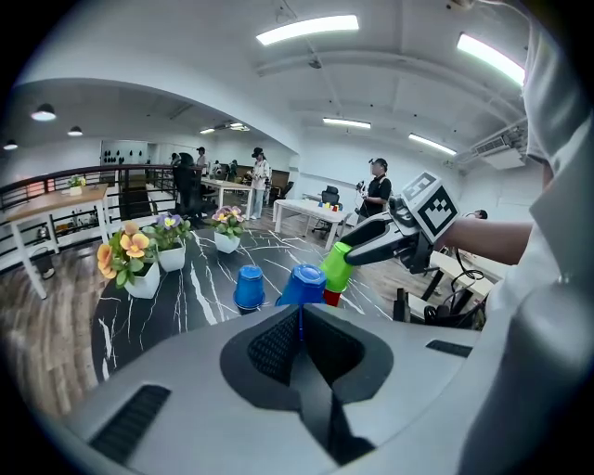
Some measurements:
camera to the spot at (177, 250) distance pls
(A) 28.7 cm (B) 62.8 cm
A
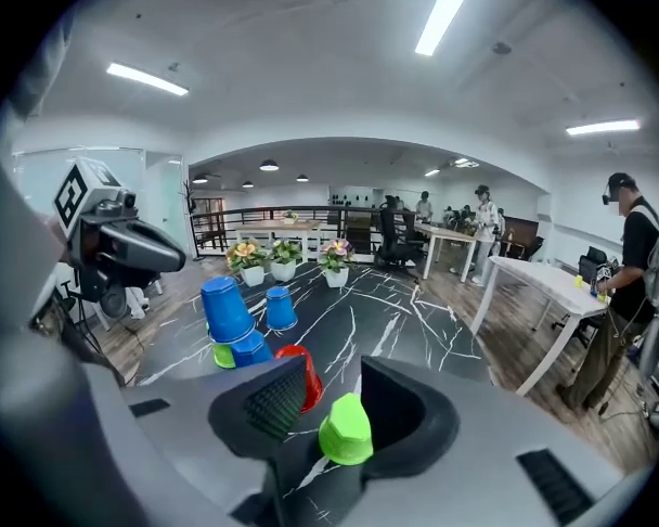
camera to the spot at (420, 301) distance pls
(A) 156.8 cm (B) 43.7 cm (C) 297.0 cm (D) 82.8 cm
B
